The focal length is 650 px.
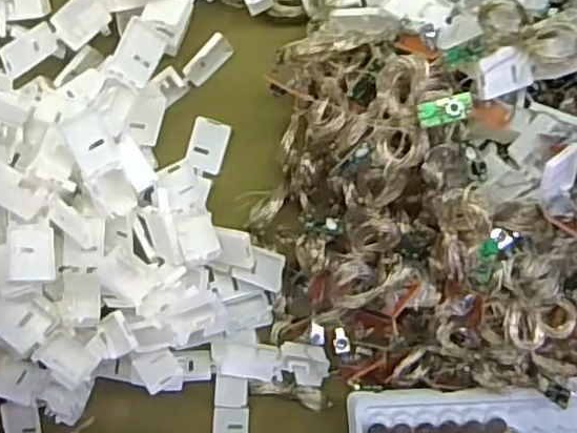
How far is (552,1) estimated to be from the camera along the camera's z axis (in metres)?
0.28

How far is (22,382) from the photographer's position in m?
0.31

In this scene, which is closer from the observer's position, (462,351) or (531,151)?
(531,151)

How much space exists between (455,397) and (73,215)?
208mm

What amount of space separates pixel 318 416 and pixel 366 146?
0.510 ft

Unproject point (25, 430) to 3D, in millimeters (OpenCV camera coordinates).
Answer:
(-142, 116, 344)

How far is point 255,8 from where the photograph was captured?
0.32 meters

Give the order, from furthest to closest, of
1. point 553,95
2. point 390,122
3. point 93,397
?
1. point 93,397
2. point 553,95
3. point 390,122

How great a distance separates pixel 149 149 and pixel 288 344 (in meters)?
0.12

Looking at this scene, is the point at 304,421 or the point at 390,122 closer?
the point at 390,122

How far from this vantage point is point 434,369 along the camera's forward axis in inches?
12.88

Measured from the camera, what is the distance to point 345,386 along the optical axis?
34.7cm

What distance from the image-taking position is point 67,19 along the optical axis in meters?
0.31

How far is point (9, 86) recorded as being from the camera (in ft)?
1.02

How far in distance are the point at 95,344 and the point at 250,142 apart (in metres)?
0.13

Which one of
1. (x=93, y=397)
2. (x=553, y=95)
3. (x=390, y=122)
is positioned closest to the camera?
(x=390, y=122)

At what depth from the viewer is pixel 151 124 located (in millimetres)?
322

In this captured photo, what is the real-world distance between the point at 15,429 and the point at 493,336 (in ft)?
0.84

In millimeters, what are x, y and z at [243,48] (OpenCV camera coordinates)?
(-24, -87, 338)

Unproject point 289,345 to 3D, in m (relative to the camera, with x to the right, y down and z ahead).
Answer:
(0.000, 0.067, 0.335)

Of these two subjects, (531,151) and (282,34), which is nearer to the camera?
(531,151)

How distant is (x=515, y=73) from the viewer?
28.4 centimetres

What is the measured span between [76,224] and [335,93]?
13.7 centimetres
